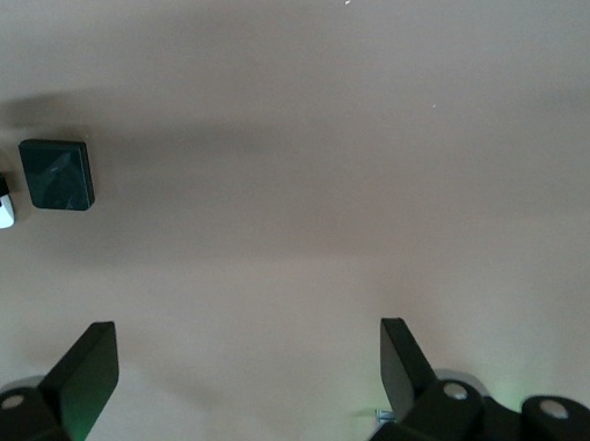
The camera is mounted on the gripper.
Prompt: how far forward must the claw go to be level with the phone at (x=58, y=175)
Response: About 34.9 centimetres, forward only.

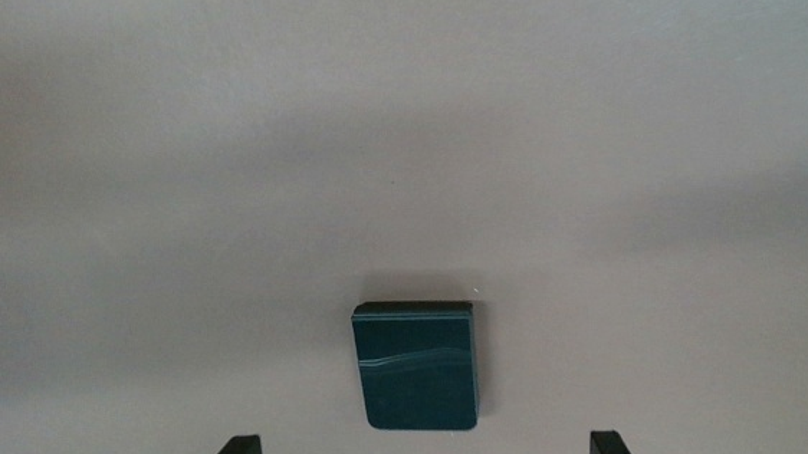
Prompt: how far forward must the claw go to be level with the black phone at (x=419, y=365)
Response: About 16.5 centimetres, forward only.

